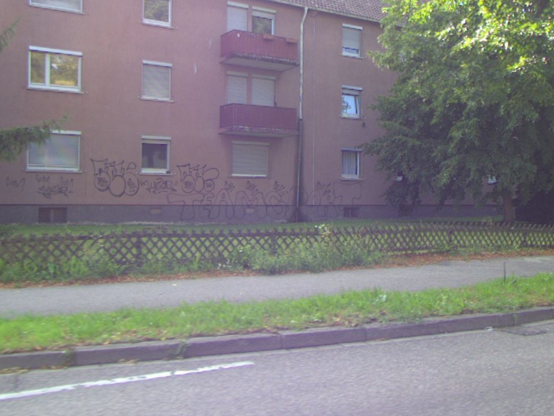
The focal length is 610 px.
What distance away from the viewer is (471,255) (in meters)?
13.0

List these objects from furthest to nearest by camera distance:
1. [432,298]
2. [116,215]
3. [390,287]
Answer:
1. [116,215]
2. [390,287]
3. [432,298]

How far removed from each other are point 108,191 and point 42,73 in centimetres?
465

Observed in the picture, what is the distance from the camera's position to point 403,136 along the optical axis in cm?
2220

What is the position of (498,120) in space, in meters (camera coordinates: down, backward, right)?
(-2.83, -20.79, 7.35)

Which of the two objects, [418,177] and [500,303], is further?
[418,177]

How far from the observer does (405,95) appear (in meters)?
22.4

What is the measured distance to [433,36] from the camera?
34.3 ft

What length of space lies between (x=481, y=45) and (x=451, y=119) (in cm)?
1411

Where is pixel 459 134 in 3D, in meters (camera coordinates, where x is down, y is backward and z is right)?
(-2.40, -21.14, 6.16)

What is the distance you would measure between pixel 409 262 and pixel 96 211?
13.8 m

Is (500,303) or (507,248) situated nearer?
(500,303)

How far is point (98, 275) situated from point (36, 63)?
1848cm

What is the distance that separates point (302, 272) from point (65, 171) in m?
13.8

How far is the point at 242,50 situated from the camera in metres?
24.0

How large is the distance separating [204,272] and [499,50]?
5566 mm

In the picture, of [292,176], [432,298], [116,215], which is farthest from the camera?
[292,176]

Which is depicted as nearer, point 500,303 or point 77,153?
point 500,303

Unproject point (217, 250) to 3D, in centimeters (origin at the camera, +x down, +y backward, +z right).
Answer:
(72, -1068, -107)

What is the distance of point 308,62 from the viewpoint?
27.2 metres

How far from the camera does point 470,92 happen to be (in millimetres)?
9381

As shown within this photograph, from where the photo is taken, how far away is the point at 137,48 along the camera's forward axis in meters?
22.6

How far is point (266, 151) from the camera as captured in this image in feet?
85.6
